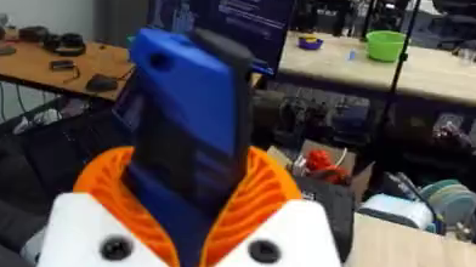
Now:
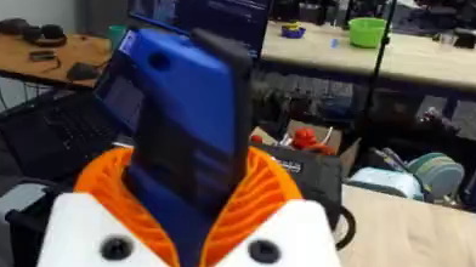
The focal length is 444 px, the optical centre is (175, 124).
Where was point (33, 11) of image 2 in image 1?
[53, 18]
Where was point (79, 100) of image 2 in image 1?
[99, 114]
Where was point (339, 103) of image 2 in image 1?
[355, 115]
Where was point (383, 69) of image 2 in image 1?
[400, 86]
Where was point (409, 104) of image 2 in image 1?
[426, 119]
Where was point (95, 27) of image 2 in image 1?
[114, 35]
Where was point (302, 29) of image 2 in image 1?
[320, 41]
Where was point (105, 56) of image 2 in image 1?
[123, 67]
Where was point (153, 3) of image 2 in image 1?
[172, 17]
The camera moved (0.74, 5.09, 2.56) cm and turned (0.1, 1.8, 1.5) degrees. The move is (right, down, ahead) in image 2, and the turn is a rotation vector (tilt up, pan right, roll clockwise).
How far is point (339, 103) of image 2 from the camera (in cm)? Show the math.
In image 1: (355, 115)
Lens distortion: small
Without the rotation = (355, 115) rotated by (-0.1, -1.8, -1.5) degrees = (339, 111)
Disparity in y = 111 - 103 = 8 px, too small to triangulate
Estimated depth ≈ 294.0 cm
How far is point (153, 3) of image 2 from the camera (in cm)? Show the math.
In image 1: (172, 17)
Lens distortion: small
Without the rotation = (172, 17) rotated by (-0.1, -1.8, -1.5) degrees = (155, 18)
Disparity in y = 18 - 3 = 15 px
Pixels from centre = 18 - 124 = -106 px
Depth = (focal length · move down - pixels from centre · move ahead) / disparity = (444 · 5.09 - (-106) · 2.56) / 15 = (2259.96 - (-271.36)) / 15 = 2531.32 / 15 = 168.8 cm
